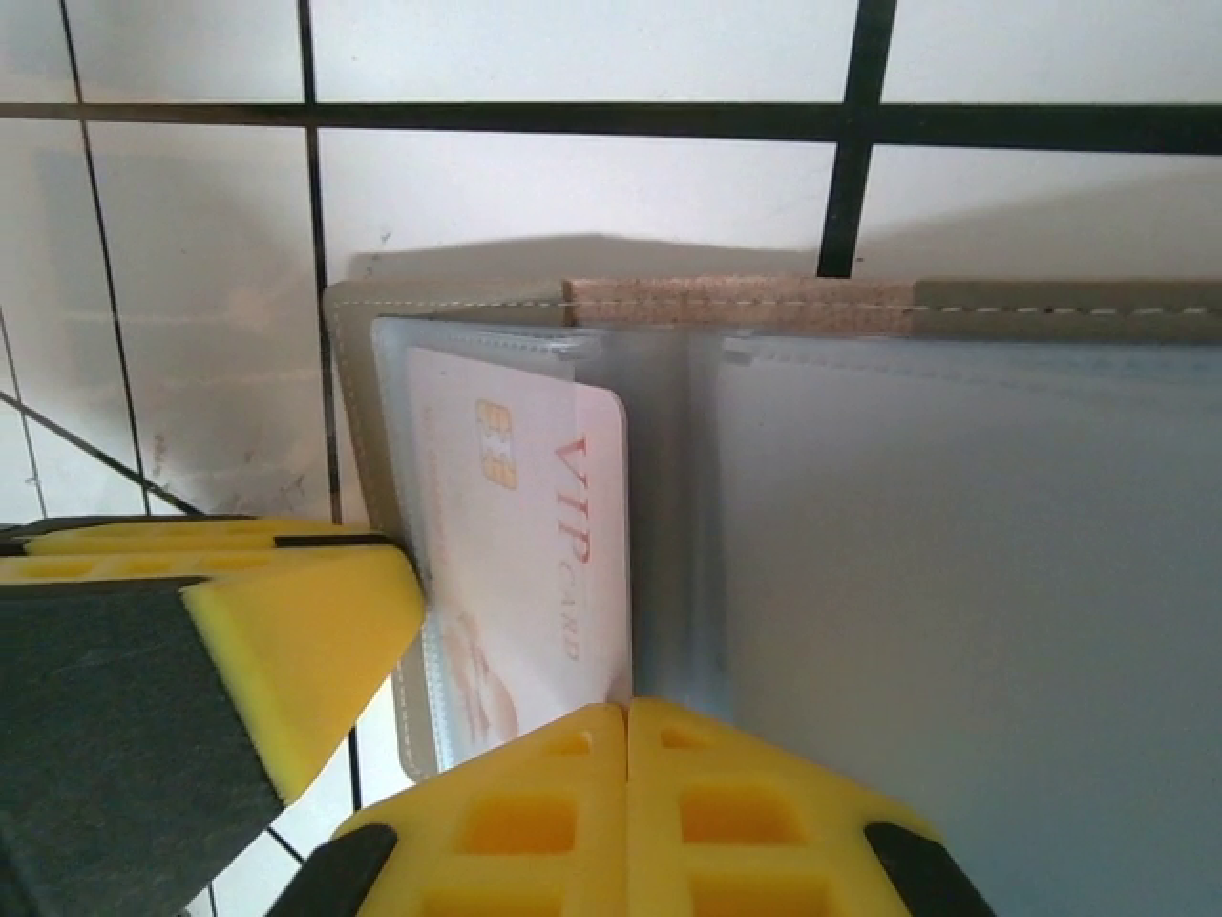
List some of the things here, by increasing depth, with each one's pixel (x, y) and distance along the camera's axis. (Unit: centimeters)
beige card holder: [1144, 312]; 6.7 cm
pink VIP card: [524, 526]; 10.9 cm

